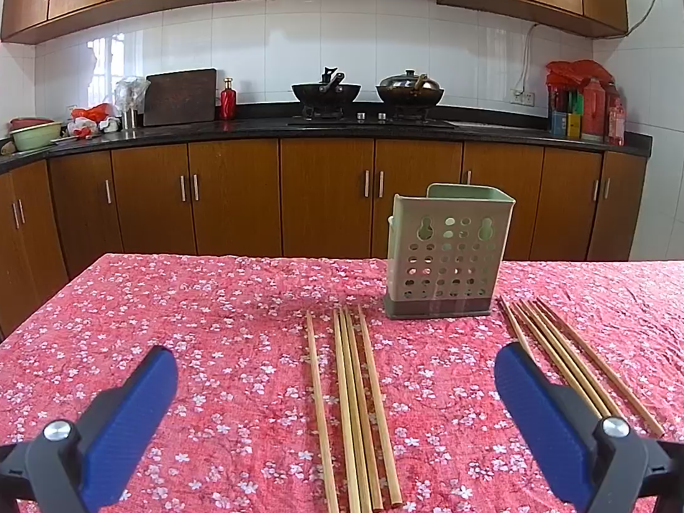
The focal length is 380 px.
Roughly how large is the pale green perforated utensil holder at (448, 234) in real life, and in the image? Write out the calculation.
Actual size ≈ 15.5 cm
Edges: (445, 317), (453, 184)
Size in pixels = √((453 - 445)² + (317 - 184)²) = 133 px
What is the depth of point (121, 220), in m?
1.53
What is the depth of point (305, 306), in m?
0.45
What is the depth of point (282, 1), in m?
1.75
